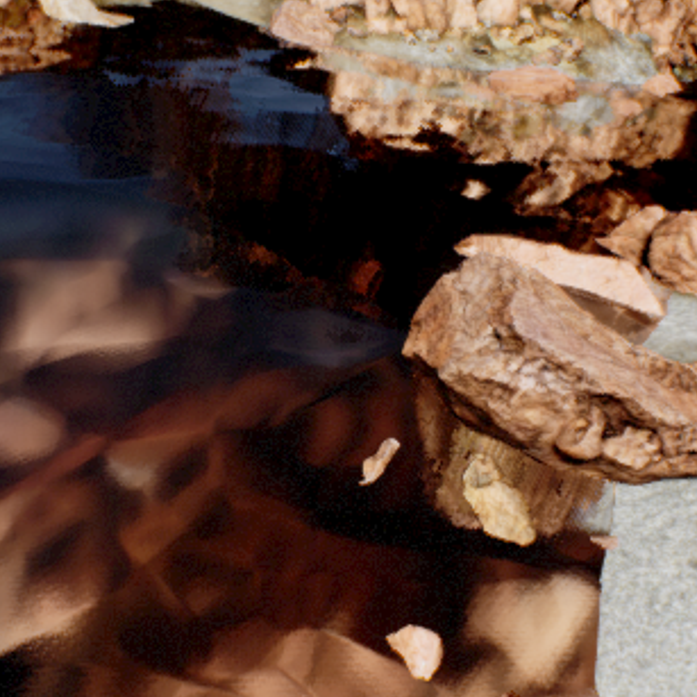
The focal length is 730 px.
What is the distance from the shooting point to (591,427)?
419 inches

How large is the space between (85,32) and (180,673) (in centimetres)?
2839

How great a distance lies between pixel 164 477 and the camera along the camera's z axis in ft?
32.9

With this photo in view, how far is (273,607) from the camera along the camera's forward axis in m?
8.61

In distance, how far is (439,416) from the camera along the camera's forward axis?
1214cm

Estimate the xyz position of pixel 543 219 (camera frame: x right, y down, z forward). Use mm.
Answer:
(5450, -3610, 20262)

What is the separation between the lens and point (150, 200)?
1728cm

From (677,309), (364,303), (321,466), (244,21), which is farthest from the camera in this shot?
(244,21)

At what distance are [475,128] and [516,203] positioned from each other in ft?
22.6

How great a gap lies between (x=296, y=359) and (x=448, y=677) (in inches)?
242

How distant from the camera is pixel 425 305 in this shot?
13.5 meters

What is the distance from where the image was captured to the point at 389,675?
8130 millimetres

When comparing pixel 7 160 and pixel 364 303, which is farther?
pixel 7 160

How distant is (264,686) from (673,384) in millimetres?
9437

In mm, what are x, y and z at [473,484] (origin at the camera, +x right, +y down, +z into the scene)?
(1853, 2011, 10747)

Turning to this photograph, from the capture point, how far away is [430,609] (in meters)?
8.95

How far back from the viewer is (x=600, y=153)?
26547 mm

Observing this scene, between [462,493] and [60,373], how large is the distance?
21.5ft

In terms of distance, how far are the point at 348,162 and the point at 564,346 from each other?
40.9ft

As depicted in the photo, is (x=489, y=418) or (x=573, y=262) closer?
(x=489, y=418)

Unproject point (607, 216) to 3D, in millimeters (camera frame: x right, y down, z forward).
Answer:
(7555, -3843, 21208)

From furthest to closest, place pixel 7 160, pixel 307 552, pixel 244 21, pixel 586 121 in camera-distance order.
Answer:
pixel 244 21 > pixel 586 121 > pixel 7 160 > pixel 307 552

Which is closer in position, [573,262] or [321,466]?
[321,466]
